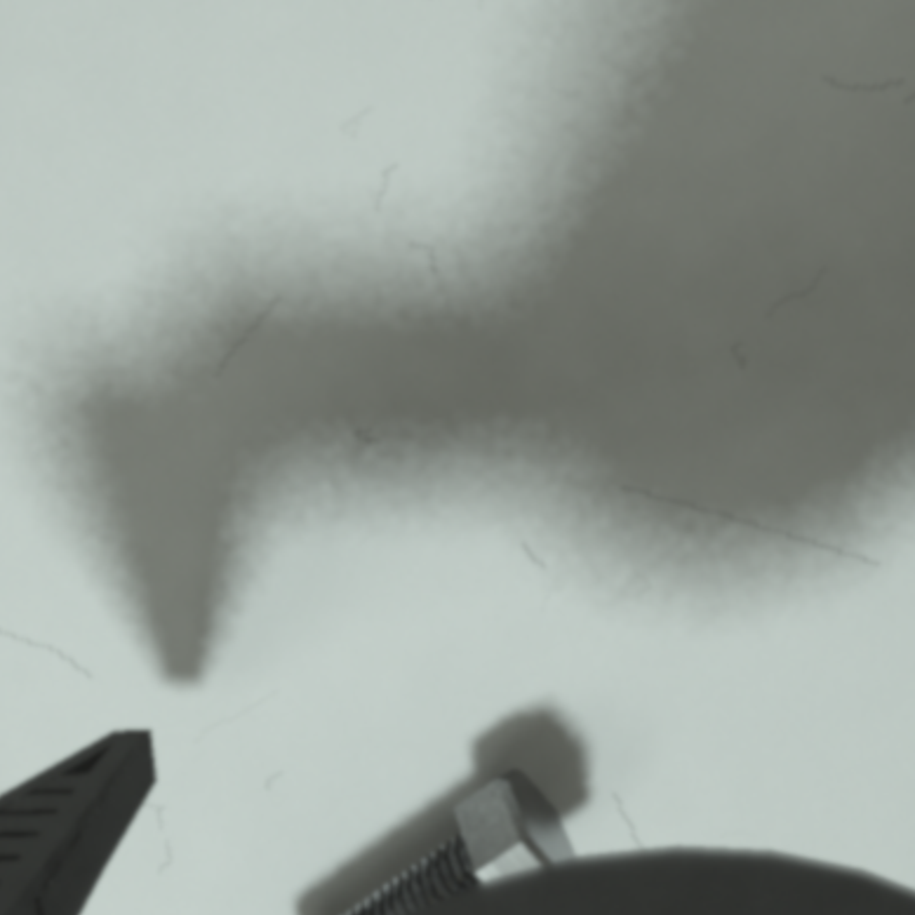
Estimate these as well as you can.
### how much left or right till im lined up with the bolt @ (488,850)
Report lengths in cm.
1.0 centimeters left

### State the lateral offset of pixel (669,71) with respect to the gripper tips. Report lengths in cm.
1.1 centimeters right

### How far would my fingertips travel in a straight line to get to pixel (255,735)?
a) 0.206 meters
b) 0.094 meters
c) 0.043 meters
c

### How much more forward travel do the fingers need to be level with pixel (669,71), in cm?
1.1 centimeters

